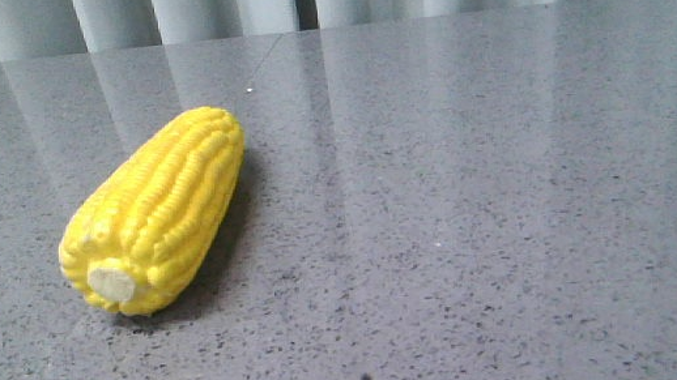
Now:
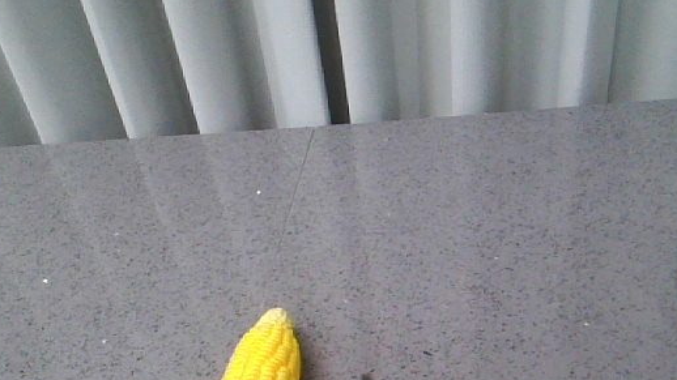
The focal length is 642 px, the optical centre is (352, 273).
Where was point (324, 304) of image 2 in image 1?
[280, 133]
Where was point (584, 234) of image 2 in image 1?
[564, 72]
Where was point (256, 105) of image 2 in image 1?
[224, 21]
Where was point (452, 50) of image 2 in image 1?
out of view
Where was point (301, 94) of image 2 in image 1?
[269, 1]
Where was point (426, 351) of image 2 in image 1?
[389, 152]
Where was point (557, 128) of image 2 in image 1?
[534, 18]
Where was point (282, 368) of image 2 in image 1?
[220, 132]
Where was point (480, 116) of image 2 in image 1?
[454, 16]
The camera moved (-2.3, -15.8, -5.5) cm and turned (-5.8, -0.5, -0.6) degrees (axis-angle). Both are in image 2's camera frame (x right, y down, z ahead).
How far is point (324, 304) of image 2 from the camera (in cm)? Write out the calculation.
In image 1: (280, 133)
Lens distortion: small
Without the rotation = (280, 133) rotated by (5.8, 0.5, 0.6) degrees = (286, 63)
Parallax in y = 63 - 304 = -241 px
Pixels from centre = 63 - 273 = -210 px
Depth = (focal length * move down - pixels from centre * move ahead) / parallax = (642 * (-15.8) - (-210) * (-5.5)) / (-241) = (-10143.6 - 1155) / (-241) = -11298.6 / (-241) = 46.9 cm
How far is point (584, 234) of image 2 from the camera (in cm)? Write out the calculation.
In image 1: (564, 72)
Lens distortion: small
Without the rotation = (564, 72) rotated by (5.8, 0.5, 0.6) degrees = (581, 0)
Parallax in y = 0 - 234 = -234 px
Pixels from centre = 0 - 273 = -273 px
Depth = (focal length * move down - pixels from centre * move ahead) / parallax = (642 * (-15.8) - (-273) * (-5.5)) / (-234) = (-10143.6 - 1501.5) / (-234) = -11645.1 / (-234) = 49.8 cm
